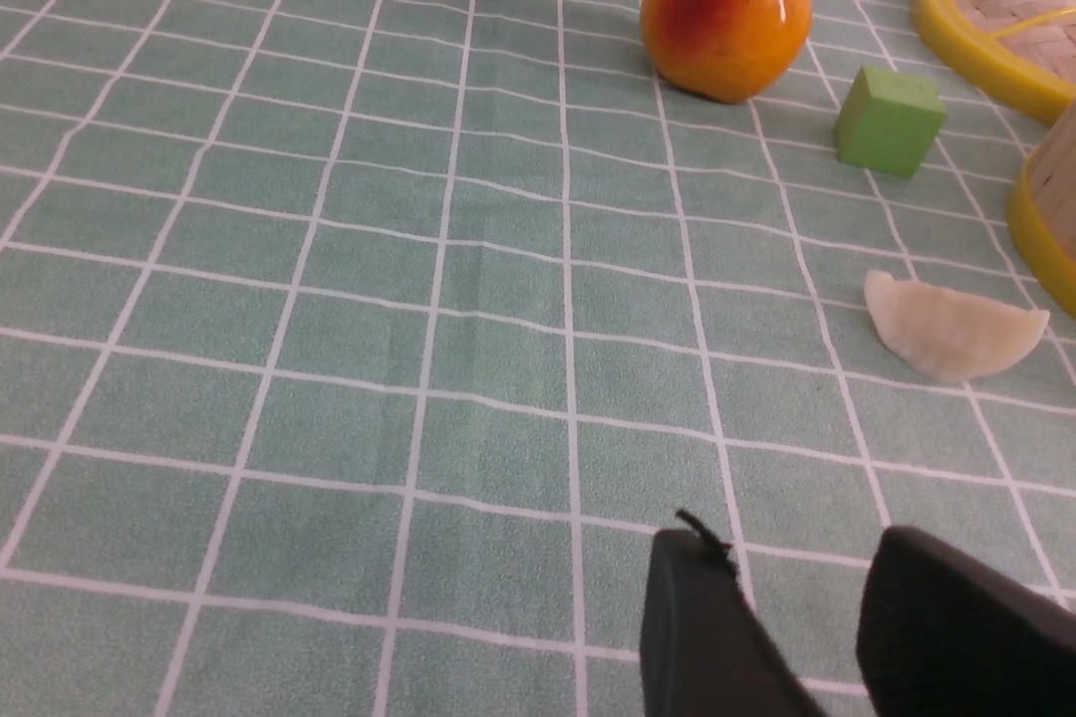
| the pale dumpling width estimate (mm) | 34 |
| camera depth of the pale dumpling (mm) | 320 |
